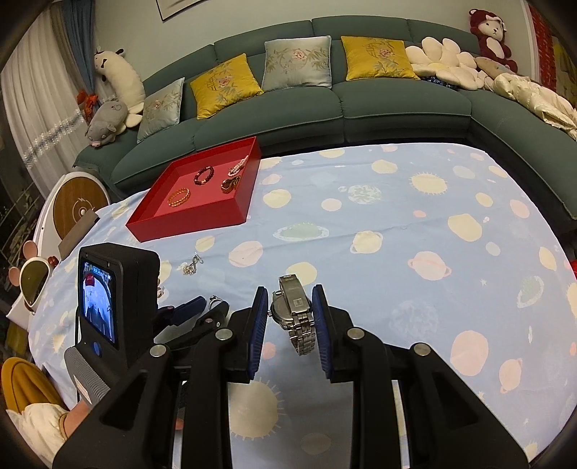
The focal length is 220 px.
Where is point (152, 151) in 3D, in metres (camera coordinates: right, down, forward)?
(-0.754, -0.455, 1.002)

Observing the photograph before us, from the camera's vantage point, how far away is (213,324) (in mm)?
189

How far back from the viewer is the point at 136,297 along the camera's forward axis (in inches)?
3.72

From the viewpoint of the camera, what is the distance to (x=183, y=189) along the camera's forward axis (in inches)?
18.10

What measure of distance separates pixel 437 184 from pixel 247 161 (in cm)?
33.0

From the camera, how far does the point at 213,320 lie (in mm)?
194

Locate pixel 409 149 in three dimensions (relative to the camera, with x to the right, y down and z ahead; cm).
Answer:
(25.0, -17.5, 38.6)

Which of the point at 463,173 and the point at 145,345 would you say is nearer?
the point at 145,345

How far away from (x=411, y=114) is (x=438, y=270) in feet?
2.832

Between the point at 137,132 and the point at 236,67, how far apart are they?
87.8 centimetres

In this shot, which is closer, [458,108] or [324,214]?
[324,214]

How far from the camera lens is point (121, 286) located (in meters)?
0.088

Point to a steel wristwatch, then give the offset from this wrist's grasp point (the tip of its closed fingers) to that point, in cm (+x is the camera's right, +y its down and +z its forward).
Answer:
[293, 313], offset (0.2, 0.7, -1.4)

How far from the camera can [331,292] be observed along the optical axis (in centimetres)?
22.2

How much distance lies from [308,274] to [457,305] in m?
0.169

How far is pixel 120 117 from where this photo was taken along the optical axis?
107.0 centimetres

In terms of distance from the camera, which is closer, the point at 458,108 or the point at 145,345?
the point at 145,345

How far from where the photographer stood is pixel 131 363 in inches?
3.27
